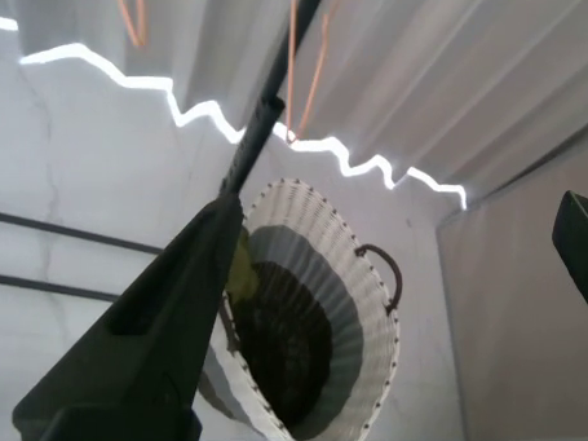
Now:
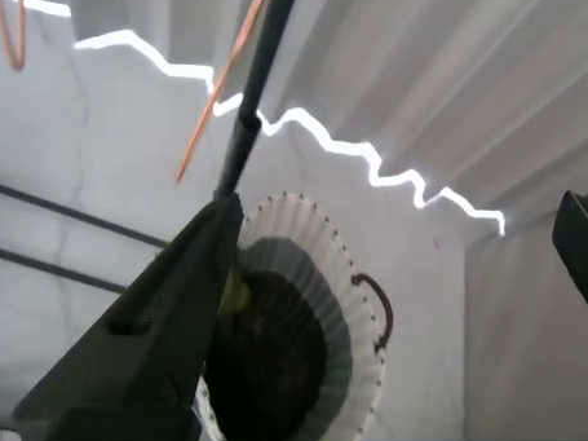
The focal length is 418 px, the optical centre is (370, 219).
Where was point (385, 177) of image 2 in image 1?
[355, 167]
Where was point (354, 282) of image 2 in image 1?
[359, 254]
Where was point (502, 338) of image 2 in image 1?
[481, 299]
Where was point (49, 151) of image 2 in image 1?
[16, 168]
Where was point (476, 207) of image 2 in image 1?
[439, 182]
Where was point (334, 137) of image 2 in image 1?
[300, 137]
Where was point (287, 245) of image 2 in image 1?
[283, 232]
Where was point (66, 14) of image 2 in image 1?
[12, 28]
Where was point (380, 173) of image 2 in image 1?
[350, 164]
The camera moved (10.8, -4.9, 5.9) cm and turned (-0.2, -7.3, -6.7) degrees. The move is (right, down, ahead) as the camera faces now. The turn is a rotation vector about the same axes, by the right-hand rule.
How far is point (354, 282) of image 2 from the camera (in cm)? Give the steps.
In image 1: (359, 254)
Lens distortion: small
Corrected for the turn = (359, 254) rotated by (0.2, 7.3, 6.7) degrees = (408, 254)
Parallax in x = 408 - 354 = 54 px
Pixels from centre = 408 - 370 = 38 px
Depth = (focal length * move right - pixels from centre * move ahead) / parallax = (418 * 10.8 - 38 * 5.9) / 54 = (4514.4 - 224.2) / 54 = 4290.2 / 54 = 79.4 cm
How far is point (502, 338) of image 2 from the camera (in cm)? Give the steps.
In image 1: (481, 299)
Lens distortion: small
Corrected for the turn = (481, 299) rotated by (0.2, 7.3, 6.7) degrees = (529, 317)
Parallax in x = 529 - 502 = 27 px
Pixels from centre = 529 - 370 = 159 px
Depth = (focal length * move right - pixels from centre * move ahead) / parallax = (418 * 10.8 - 159 * 5.9) / 27 = (4514.4 - 938.1) / 27 = 3576.3 / 27 = 132.5 cm
